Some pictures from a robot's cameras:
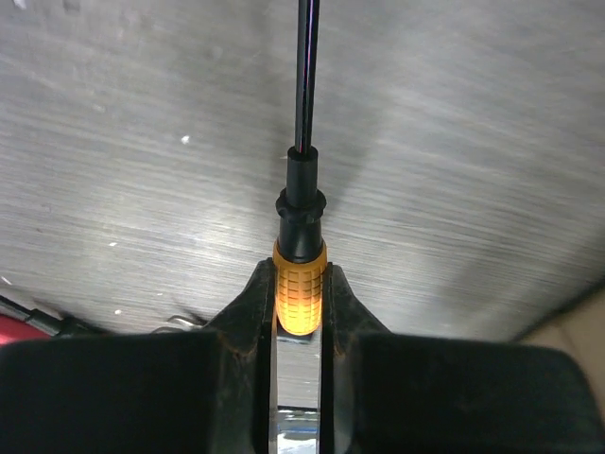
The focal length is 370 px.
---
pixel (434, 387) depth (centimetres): 3.2
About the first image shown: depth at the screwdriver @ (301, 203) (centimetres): 11.4
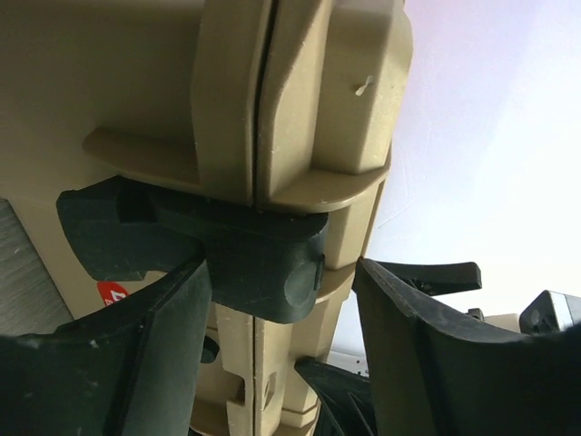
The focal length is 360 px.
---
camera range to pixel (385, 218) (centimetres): 88.0
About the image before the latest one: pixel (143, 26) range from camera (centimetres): 10.3
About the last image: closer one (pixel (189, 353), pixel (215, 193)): pixel (189, 353)
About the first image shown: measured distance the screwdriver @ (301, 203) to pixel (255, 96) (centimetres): 3.9
